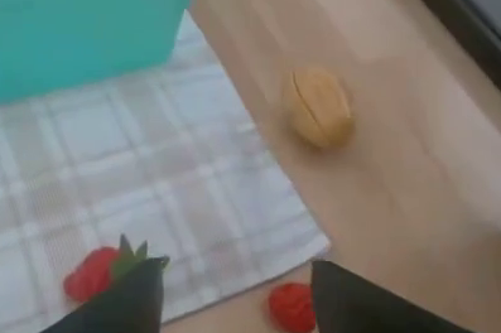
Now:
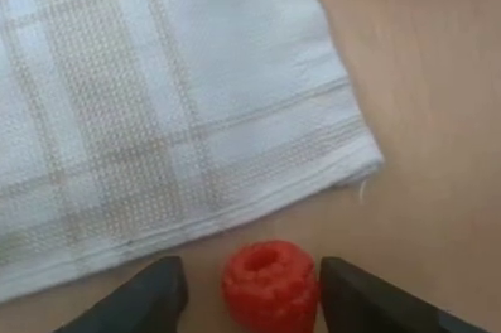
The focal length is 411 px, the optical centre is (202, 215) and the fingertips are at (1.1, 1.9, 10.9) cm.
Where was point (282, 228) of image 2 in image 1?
[289, 279]
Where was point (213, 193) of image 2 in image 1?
[256, 264]
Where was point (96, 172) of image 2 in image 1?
[202, 257]
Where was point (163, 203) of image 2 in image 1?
[234, 269]
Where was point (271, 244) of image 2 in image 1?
[288, 283]
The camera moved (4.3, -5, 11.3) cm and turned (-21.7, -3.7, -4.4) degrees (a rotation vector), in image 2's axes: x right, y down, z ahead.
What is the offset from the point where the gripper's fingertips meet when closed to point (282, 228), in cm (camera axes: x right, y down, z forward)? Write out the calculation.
Match in image 1: (289, 279)
Lens distortion: small
With the camera's turn undone = (289, 279) rotated by (21.7, 3.7, 4.4) degrees = (319, 129)
Disparity in y = 129 - 228 = -99 px
Pixels from centre = 129 - 215 = -86 px
Depth = (focal length * move down - pixels from centre * move ahead) / disparity = (411 * (-5) - (-86) * 11.3) / (-99) = (-2055 - (-971.8)) / (-99) = -1083.2 / (-99) = 10.9 cm
Right of the camera = (x - centre x) * depth / focal length = (282 - 202) * 10.9 / 411 = 2.1 cm
Down from the camera = (y - centre y) * depth / focal length = (228 - 215) * 10.9 / 411 = 0.3 cm
From the fingertips = (right, down, depth) - fingertips = (2.1, 0.3, 10.9) - (1.1, 1.9, 10.9) = (1.0, -1.6, 0.0) cm
Would the fingertips close on that exact spot? maybe
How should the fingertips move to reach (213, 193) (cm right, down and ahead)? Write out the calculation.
Match in image 1: (256, 264)
Lens distortion: small
With the camera's turn undone = (256, 264) rotated by (21.7, 3.7, 4.4) degrees = (287, 111)
Disparity in y = 111 - 193 = -82 px
Pixels from centre = 111 - 215 = -104 px
Depth = (focal length * move down - pixels from centre * move ahead) / disparity = (411 * (-5) - (-104) * 11.3) / (-82) = (-2055 - (-1175.2)) / (-82) = -879.8 / (-82) = 10.7 cm
Right of the camera = (x - centre x) * depth / focal length = (213 - 202) * 10.7 / 411 = 0.3 cm
Down from the camera = (y - centre y) * depth / focal length = (193 - 215) * 10.7 / 411 = -0.6 cm
From the fingertips = (right, down, depth) - fingertips = (0.3, -0.6, 10.7) - (1.1, 1.9, 10.9) = (-0.8, -2.5, -0.2) cm
Would the fingertips close on that exact spot? no
